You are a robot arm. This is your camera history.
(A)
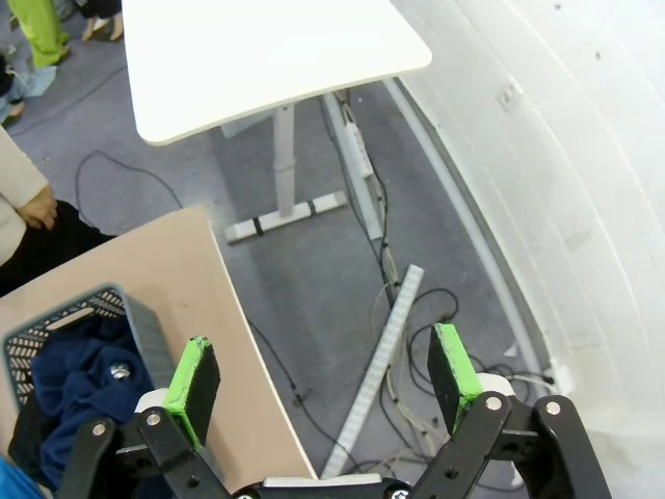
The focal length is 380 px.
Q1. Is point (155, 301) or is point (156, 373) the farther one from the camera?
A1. Point (155, 301)

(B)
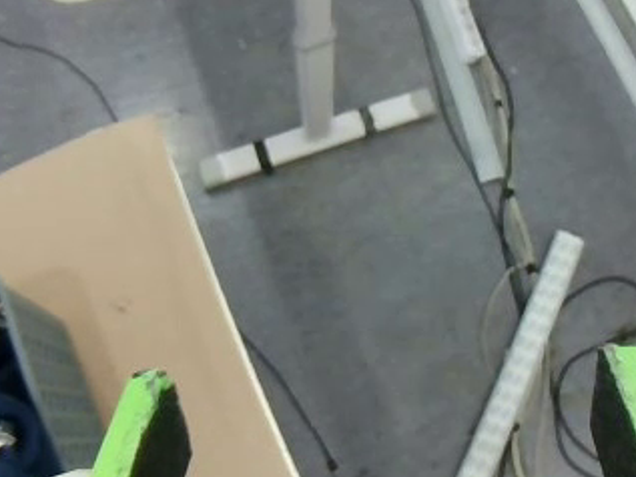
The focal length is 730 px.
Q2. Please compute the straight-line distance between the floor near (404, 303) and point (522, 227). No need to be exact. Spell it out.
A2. Thirty centimetres

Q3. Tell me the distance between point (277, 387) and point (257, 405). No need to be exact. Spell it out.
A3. Ninety-two centimetres

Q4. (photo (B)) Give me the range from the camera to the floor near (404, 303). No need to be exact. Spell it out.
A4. One hundred forty-five centimetres

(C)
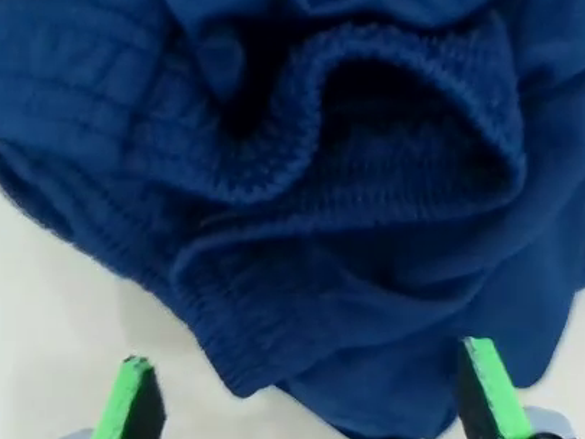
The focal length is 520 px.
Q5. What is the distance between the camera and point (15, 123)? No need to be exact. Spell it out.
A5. Eleven centimetres

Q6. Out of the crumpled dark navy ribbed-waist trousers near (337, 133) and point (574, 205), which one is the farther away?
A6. Point (574, 205)

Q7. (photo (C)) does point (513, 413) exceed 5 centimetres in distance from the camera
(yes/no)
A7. Yes

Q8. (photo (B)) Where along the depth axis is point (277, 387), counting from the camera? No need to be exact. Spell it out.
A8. One hundred forty-two centimetres

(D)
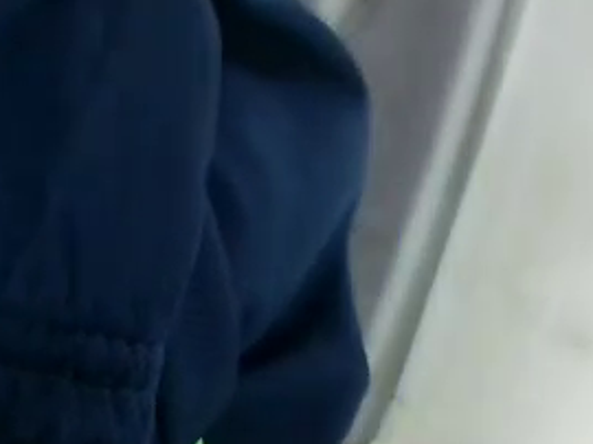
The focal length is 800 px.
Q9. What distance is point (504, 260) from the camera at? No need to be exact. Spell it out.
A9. One hundred sixty-nine centimetres

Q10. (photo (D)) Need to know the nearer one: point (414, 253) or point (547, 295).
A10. Point (547, 295)

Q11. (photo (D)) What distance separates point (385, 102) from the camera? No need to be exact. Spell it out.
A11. One hundred seventy-six centimetres

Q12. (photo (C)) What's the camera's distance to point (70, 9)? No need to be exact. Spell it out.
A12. Ten centimetres

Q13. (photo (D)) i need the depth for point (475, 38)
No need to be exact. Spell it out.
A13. One hundred eighty-four centimetres

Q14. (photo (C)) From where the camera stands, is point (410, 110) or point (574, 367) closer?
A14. Point (410, 110)

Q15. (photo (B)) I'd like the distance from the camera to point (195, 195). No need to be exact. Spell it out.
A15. One hundred fifty-one centimetres

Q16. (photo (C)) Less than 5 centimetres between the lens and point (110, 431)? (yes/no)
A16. No

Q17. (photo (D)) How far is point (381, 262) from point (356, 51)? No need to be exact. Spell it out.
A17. Forty-eight centimetres

